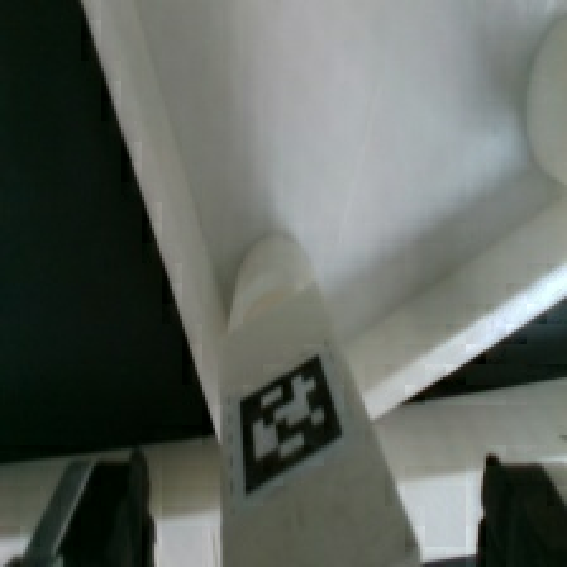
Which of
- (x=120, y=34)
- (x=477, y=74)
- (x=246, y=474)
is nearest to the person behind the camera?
(x=246, y=474)

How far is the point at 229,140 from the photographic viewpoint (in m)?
0.148

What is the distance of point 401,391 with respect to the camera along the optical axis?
0.459ft

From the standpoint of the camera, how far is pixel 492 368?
0.166 m

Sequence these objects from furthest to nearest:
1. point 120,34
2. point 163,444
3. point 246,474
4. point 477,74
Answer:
point 163,444, point 477,74, point 120,34, point 246,474

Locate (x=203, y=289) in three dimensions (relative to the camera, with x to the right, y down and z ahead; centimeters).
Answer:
(-3.0, 0.2, 14.2)

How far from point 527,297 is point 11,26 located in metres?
0.185

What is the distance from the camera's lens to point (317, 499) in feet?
0.251

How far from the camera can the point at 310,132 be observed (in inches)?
5.83

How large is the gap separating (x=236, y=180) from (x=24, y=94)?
7.7 cm

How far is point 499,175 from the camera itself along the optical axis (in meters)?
0.152

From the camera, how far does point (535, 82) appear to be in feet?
0.475

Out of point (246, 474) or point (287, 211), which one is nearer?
point (246, 474)

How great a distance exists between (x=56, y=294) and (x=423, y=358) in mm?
139

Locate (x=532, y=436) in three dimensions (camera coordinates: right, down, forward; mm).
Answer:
(91, 33, 150)

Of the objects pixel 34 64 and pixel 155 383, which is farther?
pixel 155 383

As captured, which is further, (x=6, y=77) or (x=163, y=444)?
(x=163, y=444)

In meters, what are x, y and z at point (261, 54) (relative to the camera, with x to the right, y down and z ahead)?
(-0.009, -0.045, 0.143)

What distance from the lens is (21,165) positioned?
148mm

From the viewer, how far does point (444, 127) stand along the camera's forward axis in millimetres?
148

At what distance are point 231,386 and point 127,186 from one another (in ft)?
0.236

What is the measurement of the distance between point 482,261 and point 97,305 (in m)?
0.151

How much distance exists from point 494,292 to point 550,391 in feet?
0.152
